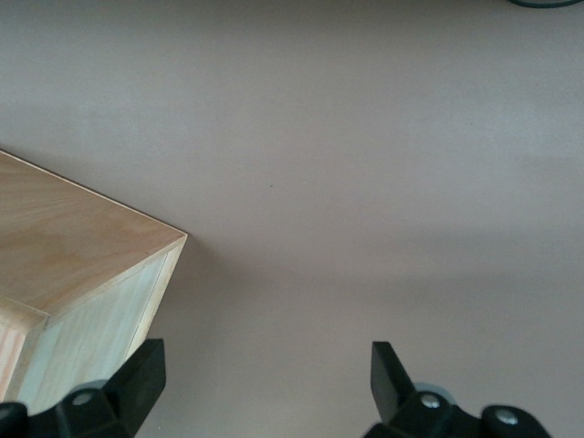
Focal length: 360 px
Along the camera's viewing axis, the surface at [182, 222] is 58.9 centimeters out.
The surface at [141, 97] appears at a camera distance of 55.5 centimeters.
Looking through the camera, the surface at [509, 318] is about 60.9 centimeters away.
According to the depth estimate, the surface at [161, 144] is 56.6 centimeters from the camera.
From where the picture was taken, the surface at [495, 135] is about 55.7 centimeters away.
